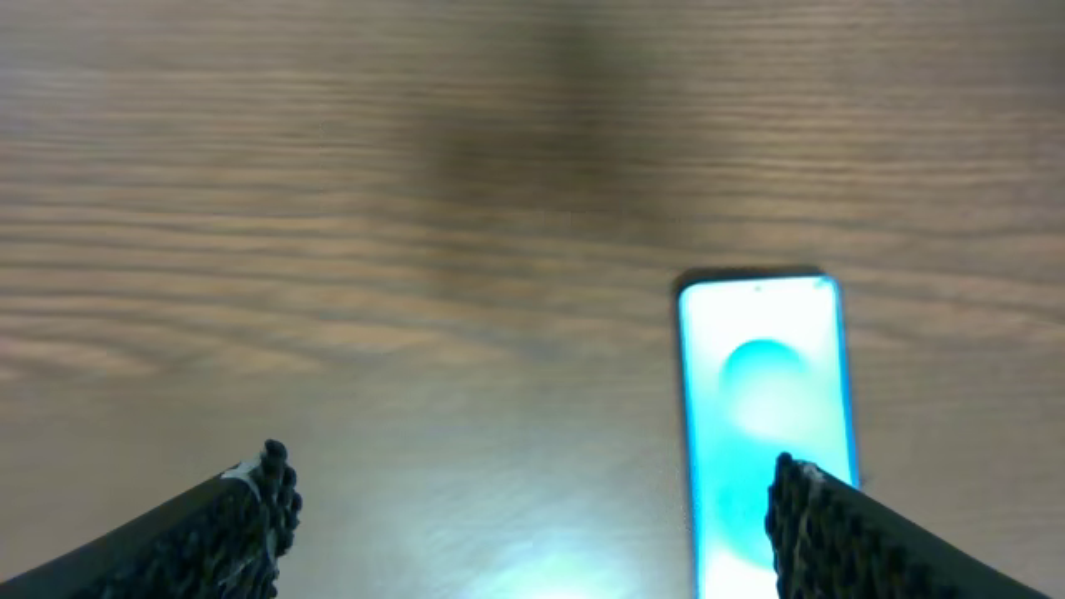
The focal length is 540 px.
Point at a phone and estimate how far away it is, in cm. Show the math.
Pixel: (759, 315)
Opposite edges: (686, 437), (851, 425)
Span in pixels = √((851 - 686)² + (437 - 425)²) = 165 px
Real span ≈ 7.6 cm
Depth = focal length × real span / span in pixels = 540 × 7.6 / 165 = 24.9 cm
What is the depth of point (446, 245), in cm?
24.9
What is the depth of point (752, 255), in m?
0.255
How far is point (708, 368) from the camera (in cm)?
24.1
